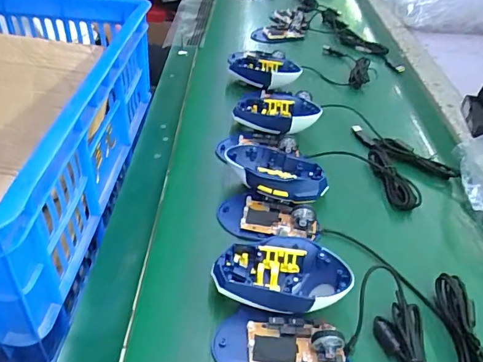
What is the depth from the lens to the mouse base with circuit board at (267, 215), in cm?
47.4
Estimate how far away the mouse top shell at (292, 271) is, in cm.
40.2
